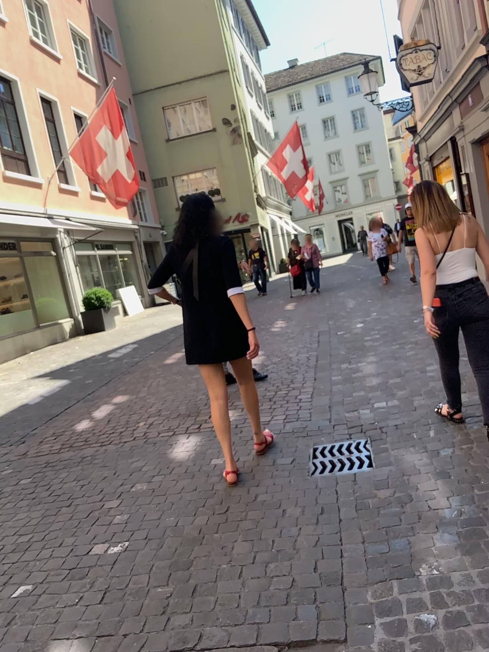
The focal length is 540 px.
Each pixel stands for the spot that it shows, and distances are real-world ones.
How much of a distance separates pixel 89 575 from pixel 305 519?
1028 mm

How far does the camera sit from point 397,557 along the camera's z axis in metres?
2.19

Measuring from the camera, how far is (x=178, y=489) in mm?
3242

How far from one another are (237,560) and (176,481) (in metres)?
1.07

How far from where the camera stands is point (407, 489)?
274 centimetres

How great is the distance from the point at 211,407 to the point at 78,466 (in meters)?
1.34

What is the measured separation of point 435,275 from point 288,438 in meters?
1.51

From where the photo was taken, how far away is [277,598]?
208 centimetres

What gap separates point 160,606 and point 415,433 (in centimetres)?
195

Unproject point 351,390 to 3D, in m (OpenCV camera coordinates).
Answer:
(0.92, 0.57, 4.70)

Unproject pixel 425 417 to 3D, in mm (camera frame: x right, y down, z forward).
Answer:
(1209, 629, 3658)

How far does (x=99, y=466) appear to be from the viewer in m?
3.86

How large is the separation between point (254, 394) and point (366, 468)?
898 millimetres

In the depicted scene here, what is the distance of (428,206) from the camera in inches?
123

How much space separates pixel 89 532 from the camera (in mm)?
2857

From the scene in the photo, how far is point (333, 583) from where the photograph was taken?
211 centimetres

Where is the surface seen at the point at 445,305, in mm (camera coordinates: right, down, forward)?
(1131, -104, 3074)

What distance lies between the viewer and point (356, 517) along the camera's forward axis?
2568mm
